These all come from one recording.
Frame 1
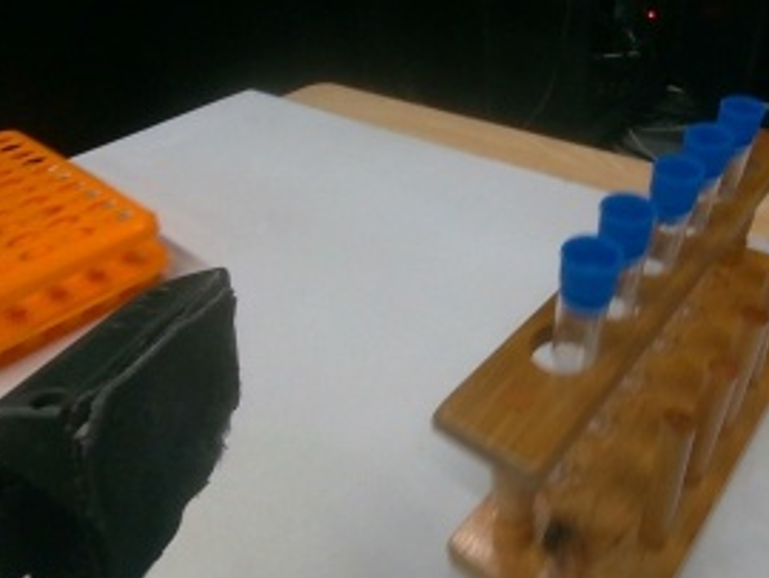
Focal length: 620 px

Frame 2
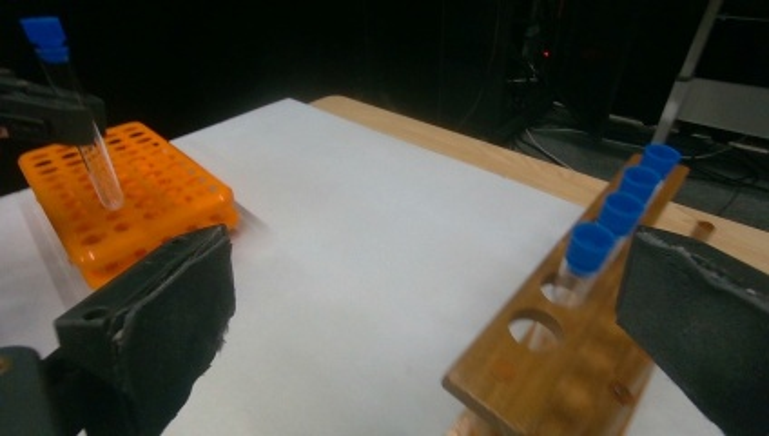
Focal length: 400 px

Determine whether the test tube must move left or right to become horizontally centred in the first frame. Left
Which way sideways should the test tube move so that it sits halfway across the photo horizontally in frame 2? Right
